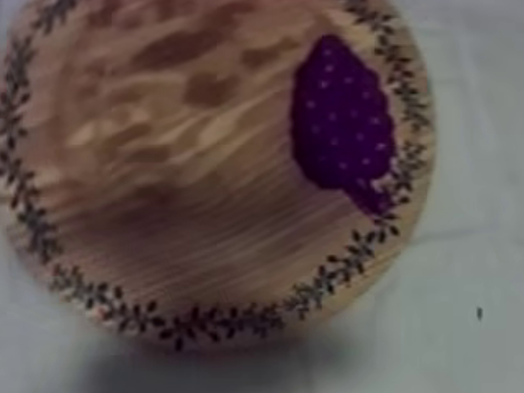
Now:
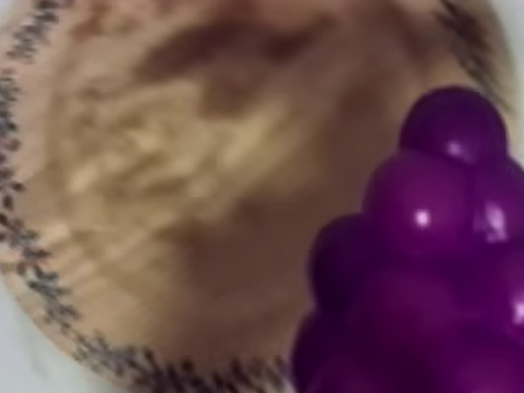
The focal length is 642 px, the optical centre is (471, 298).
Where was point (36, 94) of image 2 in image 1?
[50, 60]
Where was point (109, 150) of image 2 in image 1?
[105, 117]
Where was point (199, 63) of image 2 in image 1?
[188, 60]
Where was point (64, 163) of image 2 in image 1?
[66, 121]
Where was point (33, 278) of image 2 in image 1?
[23, 212]
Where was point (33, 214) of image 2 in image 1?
[32, 157]
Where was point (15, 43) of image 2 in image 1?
[38, 17]
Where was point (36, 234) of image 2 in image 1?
[32, 174]
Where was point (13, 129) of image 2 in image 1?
[26, 84]
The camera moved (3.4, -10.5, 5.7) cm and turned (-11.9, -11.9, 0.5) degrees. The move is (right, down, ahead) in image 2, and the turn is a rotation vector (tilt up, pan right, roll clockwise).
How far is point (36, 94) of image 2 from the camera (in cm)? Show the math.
In image 1: (50, 60)
Lens distortion: too large to triangulate
Depth by eye ≈ 27.0 cm
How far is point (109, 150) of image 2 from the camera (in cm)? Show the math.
In image 1: (105, 117)
Lens distortion: too large to triangulate
Depth by eye ≈ 29.0 cm
